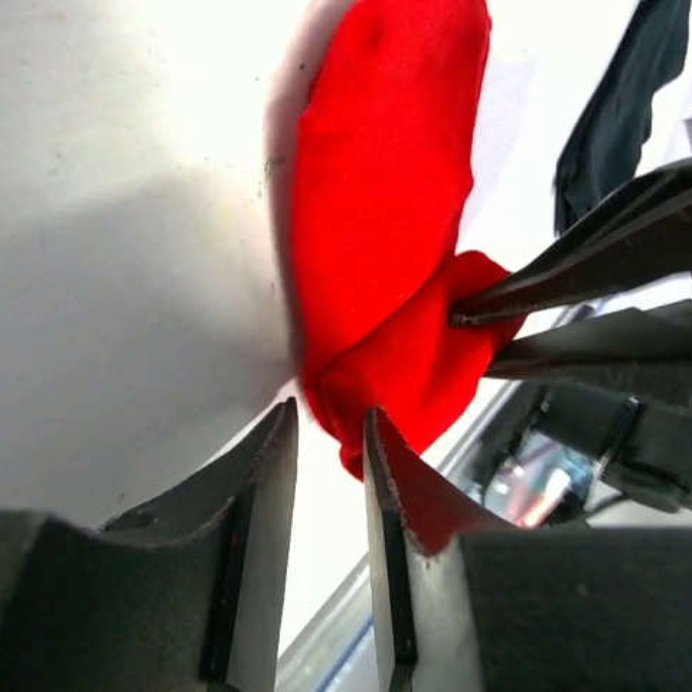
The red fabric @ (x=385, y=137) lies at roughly 137 millimeters from the camera.
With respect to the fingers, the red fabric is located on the right.
